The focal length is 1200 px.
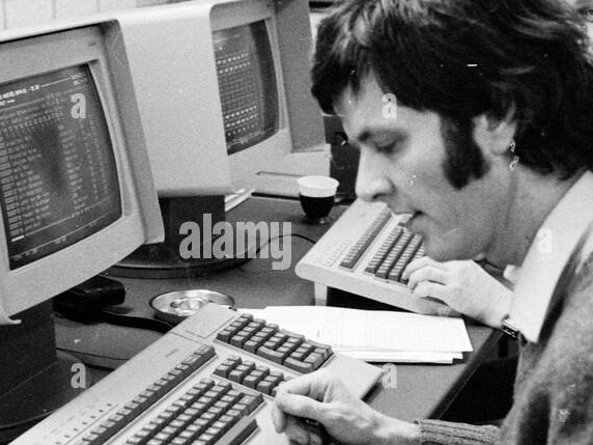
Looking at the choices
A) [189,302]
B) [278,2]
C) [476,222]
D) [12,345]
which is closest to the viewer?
[476,222]

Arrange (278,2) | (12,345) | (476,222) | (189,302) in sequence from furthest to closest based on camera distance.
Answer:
1. (278,2)
2. (189,302)
3. (12,345)
4. (476,222)

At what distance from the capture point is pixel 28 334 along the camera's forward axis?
161 centimetres

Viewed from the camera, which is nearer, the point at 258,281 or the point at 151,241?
the point at 151,241

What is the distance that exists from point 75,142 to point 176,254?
0.60 metres

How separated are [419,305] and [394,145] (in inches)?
32.2

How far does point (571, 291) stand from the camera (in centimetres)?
116

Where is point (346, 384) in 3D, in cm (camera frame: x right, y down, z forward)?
(7, 22, 161)

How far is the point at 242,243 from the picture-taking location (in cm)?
239

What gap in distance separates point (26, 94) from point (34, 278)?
0.24 meters

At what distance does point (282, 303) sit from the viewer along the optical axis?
2091mm

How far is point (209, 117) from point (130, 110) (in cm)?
37

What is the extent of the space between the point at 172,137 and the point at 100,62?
42cm

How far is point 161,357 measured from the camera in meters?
1.58

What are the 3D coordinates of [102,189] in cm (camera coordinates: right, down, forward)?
(-28, -5, 173)

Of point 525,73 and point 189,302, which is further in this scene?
point 189,302

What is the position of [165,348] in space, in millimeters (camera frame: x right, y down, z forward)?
(-177, 169, 1611)

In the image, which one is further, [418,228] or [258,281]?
[258,281]

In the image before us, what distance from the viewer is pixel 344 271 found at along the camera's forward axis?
208cm

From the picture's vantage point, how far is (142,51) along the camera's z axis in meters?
2.12

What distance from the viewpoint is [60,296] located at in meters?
1.98

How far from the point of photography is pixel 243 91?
2.36 m

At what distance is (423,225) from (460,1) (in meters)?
0.23
